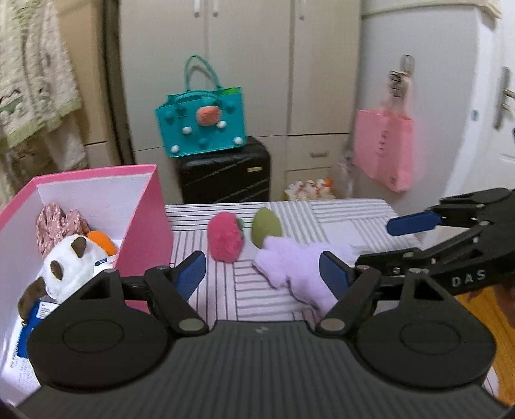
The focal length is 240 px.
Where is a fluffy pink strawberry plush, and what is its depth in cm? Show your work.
Position in the image: (224, 227)
Edges: (225, 211), (225, 262)
Span in pixels = 262 − 211 = 51 px
Actual span ≈ 5.8 cm
Distance = focal length × actual span / span in pixels = 240 × 5.8 / 51 = 27.3 cm
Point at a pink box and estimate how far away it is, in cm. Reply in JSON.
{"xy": [120, 202], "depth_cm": 25.6}
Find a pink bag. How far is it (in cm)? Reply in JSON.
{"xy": [383, 133], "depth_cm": 79.9}
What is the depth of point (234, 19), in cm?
73.9
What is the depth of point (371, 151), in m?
0.88
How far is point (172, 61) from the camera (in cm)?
77.5
